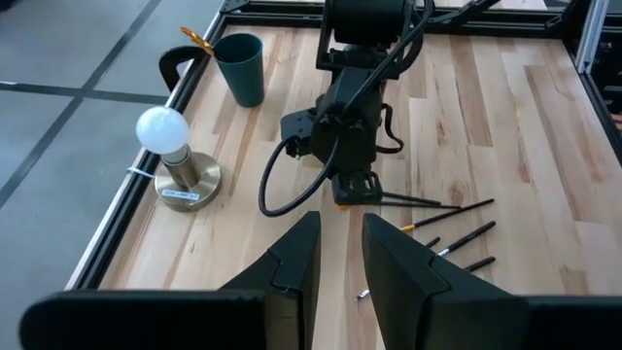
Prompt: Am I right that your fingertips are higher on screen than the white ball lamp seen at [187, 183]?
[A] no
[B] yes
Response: [A]

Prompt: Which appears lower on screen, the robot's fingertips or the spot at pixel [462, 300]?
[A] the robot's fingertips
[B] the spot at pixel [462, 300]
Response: [B]

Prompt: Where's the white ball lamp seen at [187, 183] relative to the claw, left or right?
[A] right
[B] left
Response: [B]

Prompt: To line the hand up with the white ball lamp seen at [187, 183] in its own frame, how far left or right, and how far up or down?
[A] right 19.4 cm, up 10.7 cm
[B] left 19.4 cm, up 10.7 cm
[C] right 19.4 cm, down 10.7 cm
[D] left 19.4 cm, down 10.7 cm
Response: [D]

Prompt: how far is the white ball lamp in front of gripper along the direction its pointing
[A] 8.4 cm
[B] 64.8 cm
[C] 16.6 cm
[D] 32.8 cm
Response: [D]

